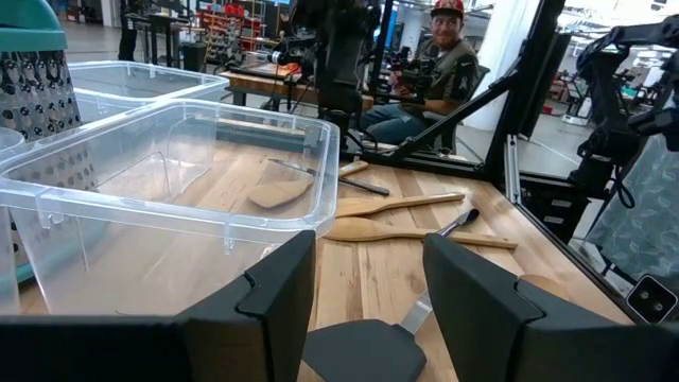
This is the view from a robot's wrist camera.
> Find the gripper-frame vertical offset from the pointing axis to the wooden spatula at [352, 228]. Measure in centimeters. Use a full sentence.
The gripper's vertical error to the wooden spatula at [352, 228], expressed in its own frame, is 16 centimetres down.
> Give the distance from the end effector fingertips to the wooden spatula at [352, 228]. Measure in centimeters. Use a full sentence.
The distance from the fingertips to the wooden spatula at [352, 228] is 39 centimetres.
